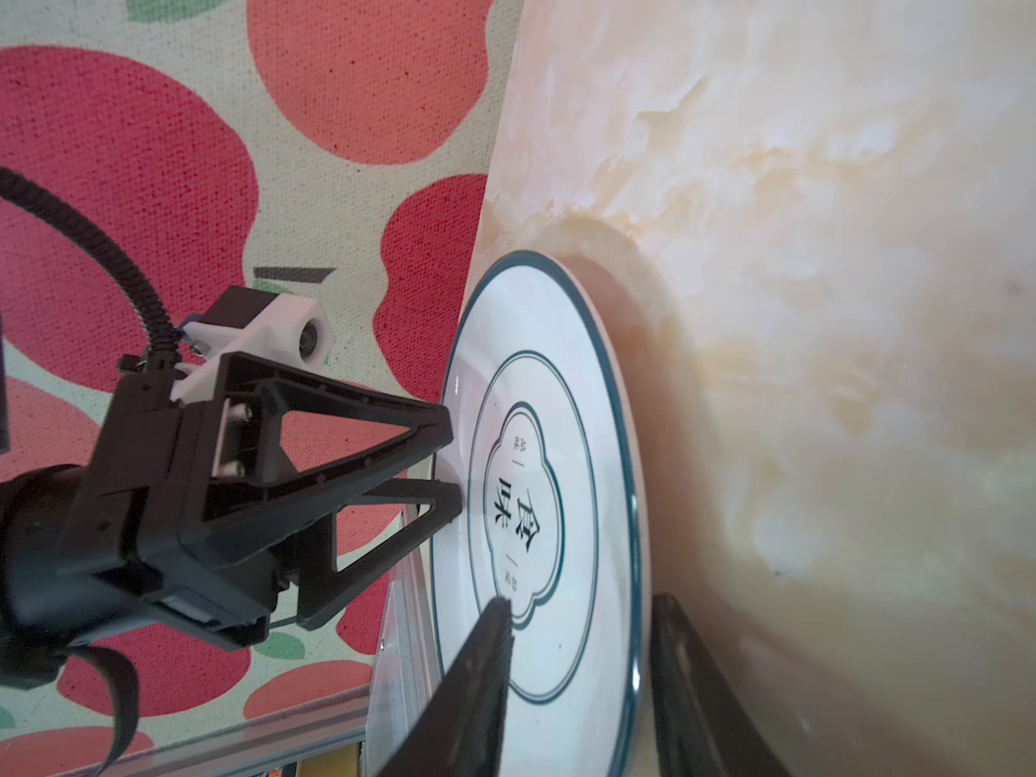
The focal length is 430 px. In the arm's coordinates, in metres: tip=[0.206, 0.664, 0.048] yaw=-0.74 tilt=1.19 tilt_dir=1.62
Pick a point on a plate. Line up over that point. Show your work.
Plate: pixel (544, 540)
Spot straight below the gripper: (625, 610)
Gap right in the picture: about -0.049 m
Gap up in the picture: about 0.009 m
Picture right, in the arm's axes = (cos(yaw), sin(yaw)) = (cos(-0.74), sin(-0.74)) = (0.738, -0.674)
Picture up, in the arm's axes = (-sin(yaw), cos(yaw)) = (0.674, 0.738)
Move = gap right * picture right + gap up * picture up = -0.049 * (0.738, -0.674) + 0.009 * (0.674, 0.738) = (-0.030, 0.040) m
Target = tip + move = (0.206, 0.664) + (-0.030, 0.040) = (0.176, 0.704) m
Length of the move = sqrt((-0.030)^2 + 0.040^2) = 0.050 m
Lined up to begin with (within 0.02 m)? 0.050 >= 0.02, so no
